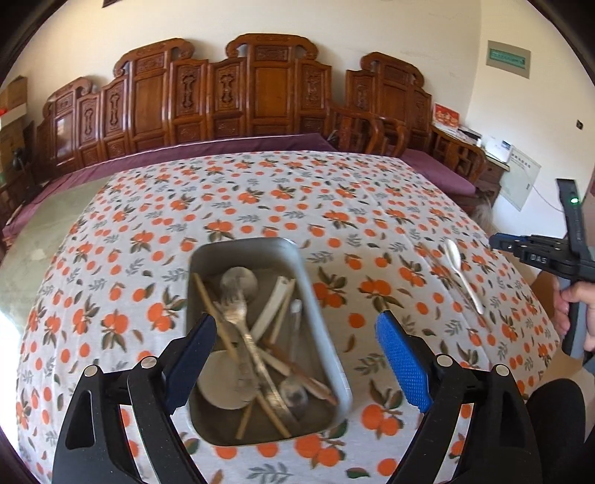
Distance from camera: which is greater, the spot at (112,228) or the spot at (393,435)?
spot at (112,228)
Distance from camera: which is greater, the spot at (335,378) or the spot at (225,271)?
spot at (225,271)
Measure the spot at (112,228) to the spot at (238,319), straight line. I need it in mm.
343
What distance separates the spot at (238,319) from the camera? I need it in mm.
211
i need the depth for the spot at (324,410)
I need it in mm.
177
